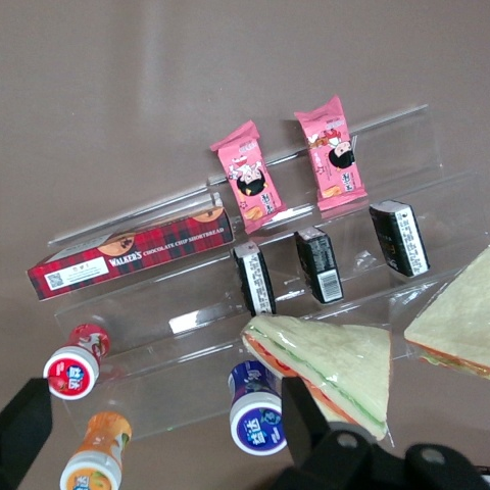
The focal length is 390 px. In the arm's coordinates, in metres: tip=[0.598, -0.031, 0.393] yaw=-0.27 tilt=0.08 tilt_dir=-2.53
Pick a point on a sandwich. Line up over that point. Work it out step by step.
Sandwich: at (328, 361)
Going straight down, the gripper lands at: (199, 244)
Offset right in the picture ≈ 0.119 m
Offset up in the picture ≈ -0.088 m
Picture right, in the arm's axes = (cos(yaw), sin(yaw)) = (cos(-0.27), sin(-0.27)) = (0.964, -0.267)
Picture up, in the arm's axes = (-sin(yaw), cos(yaw)) = (0.267, 0.964)
Move = offset right × picture right + offset up × picture up = 0.119 × (0.964, -0.267) + (-0.088) × (0.267, 0.964) = (0.091, -0.117) m
New position = tip + move = (0.598, -0.031) + (0.091, -0.117) = (0.689, -0.148) m
Length of the move = √(0.091² + (-0.117)²) = 0.148 m
Already lined up (within 0.02 m)? 0.148 ≥ 0.02, so no
